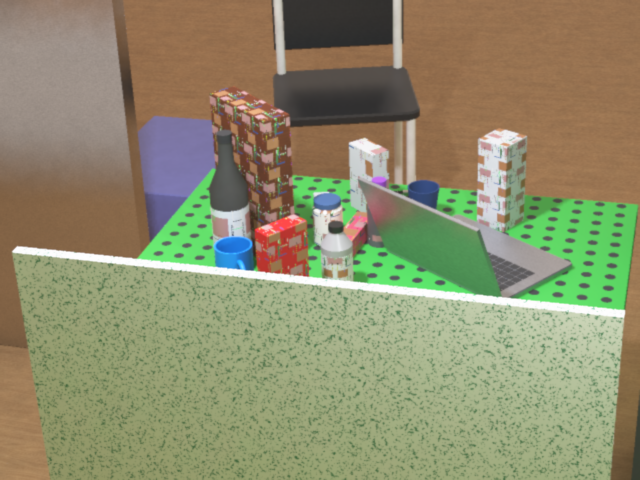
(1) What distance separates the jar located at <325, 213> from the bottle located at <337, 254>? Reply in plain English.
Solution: Close to 0.20 m.
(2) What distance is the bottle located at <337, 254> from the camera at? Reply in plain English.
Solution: Somewhere near 2.44 m.
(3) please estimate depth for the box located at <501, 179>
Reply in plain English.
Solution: About 2.65 m from the camera.
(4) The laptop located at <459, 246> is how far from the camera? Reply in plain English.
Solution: Maybe 2.38 m.
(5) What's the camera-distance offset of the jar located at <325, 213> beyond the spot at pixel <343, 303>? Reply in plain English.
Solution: The jar located at <325, 213> sits 0.59 m further back.
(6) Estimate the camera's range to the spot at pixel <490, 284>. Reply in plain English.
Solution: I'd estimate 2.40 m.
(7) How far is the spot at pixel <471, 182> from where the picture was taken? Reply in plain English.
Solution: About 4.45 m from the camera.
